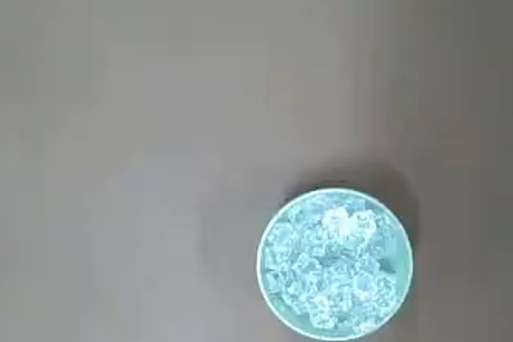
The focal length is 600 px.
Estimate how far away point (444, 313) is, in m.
0.58
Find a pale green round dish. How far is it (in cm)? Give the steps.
Position in the image: (335, 253)
Edges: (258, 264), (412, 264)
Size in pixels = 412 - 258 = 154 px
Real size ≈ 13.5 cm
Depth = focal length × real size / size in pixels = 600 × 13.5 / 154 = 52.6 cm
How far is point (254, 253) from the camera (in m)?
0.57
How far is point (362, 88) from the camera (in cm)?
54.8
